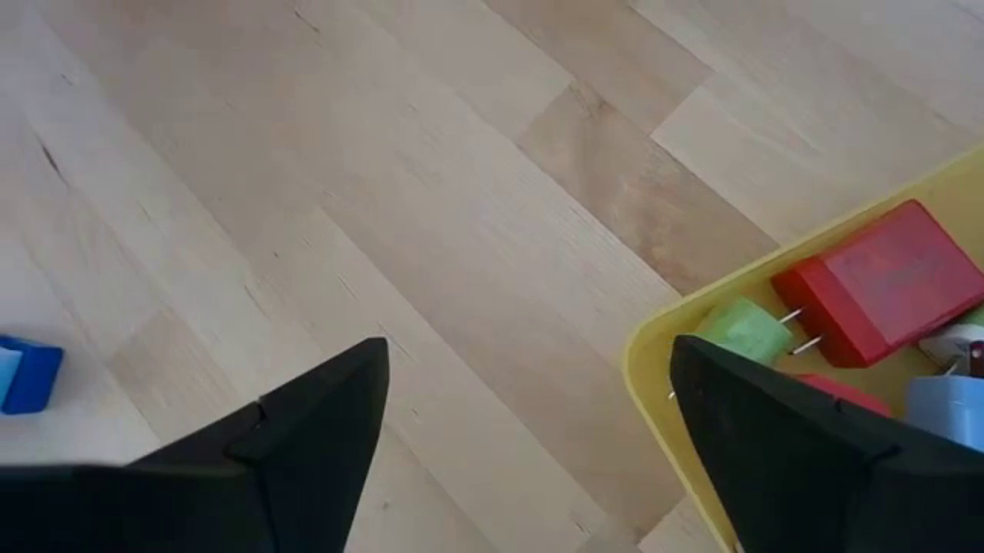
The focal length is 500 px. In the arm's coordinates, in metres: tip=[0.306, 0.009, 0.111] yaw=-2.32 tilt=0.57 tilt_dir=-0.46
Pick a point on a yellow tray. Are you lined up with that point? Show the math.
Yellow tray: pixel (947, 191)
Going straight down, the gripper lands at: (563, 368)
Error right in the image ≈ 0.170 m
Error up in the image ≈ 0.077 m
Image right, in the arm's axes = (cos(yaw), sin(yaw)) = (cos(-2.32), sin(-2.32)) = (-0.681, -0.732)
Image up, in the arm's axes = (-sin(yaw), cos(yaw)) = (0.732, -0.681)
Move = error right × image right + error up × image up = 0.170 × (-0.681, -0.732) + 0.077 × (0.732, -0.681) = (-0.059, -0.177) m
Goal = tip + move = (0.306, 0.009) + (-0.059, -0.177) = (0.247, -0.168) m
Distance to move = √((-0.059)² + (-0.177)²) = 0.187 m
Lined up (within 0.02 m)? 0.187 ≥ 0.02, so no
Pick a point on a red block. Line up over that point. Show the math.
Red block: pixel (880, 291)
Going straight down, the gripper lands at: (563, 368)
Error right in the image ≈ 0.122 m
Error up in the image ≈ 0.029 m
Image right, in the arm's axes = (cos(yaw), sin(yaw)) = (cos(-2.32), sin(-2.32)) = (-0.681, -0.732)
Image up, in the arm's axes = (-sin(yaw), cos(yaw)) = (0.732, -0.681)
Move = error right × image right + error up × image up = 0.122 × (-0.681, -0.732) + 0.029 × (0.732, -0.681) = (-0.062, -0.109) m
Goal = tip + move = (0.306, 0.009) + (-0.062, -0.109) = (0.244, -0.100) m
Distance to move = √((-0.062)² + (-0.109)²) = 0.125 m
Lined up already (within 0.02 m)? 0.125 ≥ 0.02, so no
